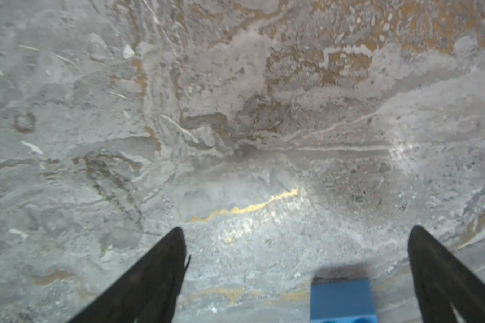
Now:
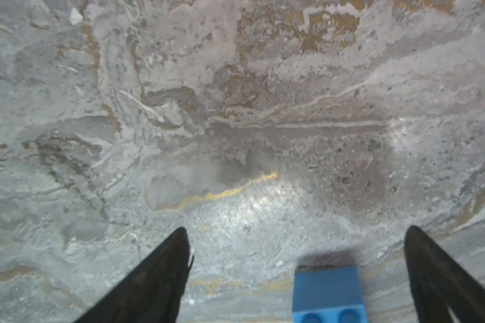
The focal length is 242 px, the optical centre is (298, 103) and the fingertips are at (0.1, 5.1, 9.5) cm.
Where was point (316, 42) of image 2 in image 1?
[334, 77]
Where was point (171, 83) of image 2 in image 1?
[207, 110]
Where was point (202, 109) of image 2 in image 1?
[233, 132]
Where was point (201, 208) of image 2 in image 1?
[228, 221]
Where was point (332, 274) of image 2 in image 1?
[345, 286]
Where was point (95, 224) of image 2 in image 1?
[131, 234]
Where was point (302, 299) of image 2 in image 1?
[318, 308]
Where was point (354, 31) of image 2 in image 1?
[368, 68]
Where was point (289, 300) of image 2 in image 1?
[306, 310]
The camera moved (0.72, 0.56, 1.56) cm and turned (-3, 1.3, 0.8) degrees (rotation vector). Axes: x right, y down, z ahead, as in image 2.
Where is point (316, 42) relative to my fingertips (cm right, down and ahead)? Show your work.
Same point in image 1: (334, 77)
Lens distortion: small, but non-square pixels can throw off triangulation
Estimated depth ~ 10.2 cm
Right of the camera ~ 0.7 cm
Down from the camera ~ -2.4 cm
From the fingertips = (right, down, depth) - fingertips = (0.7, -2.4, 10.2) - (0.1, 5.1, 9.5) = (0.6, -7.5, 0.7) cm
Is that point where the fingertips would close? no
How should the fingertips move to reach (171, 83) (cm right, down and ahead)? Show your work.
Same point in image 1: (207, 110)
Lens distortion: small
With the camera's turn undone = (207, 110) rotated by (3, -1.3, -0.8) degrees = (201, 99)
Shift in x = 201 - 171 = 30 px
Pixels from centre = 201 - 298 = -97 px
Depth = (focal length * move right - pixels from centre * move ahead) / shift = (242 * 0.72 - (-97) * 1.56) / 30 = (174.24 - (-151.32)) / 30 = 325.56 / 30 = 10.9 cm
Right of the camera = (x - centre x) * depth / focal length = (171 - 298) * 10.9 / 242 = -5.7 cm
Down from the camera = (y - centre y) * depth / focal length = (83 - 103) * 10.9 / 242 = -0.9 cm
From the fingertips = (right, down, depth) - fingertips = (-5.7, -0.9, 10.9) - (0.1, 5.1, 9.5) = (-5.8, -6.0, 1.4) cm
Is that point where the fingertips would close? no
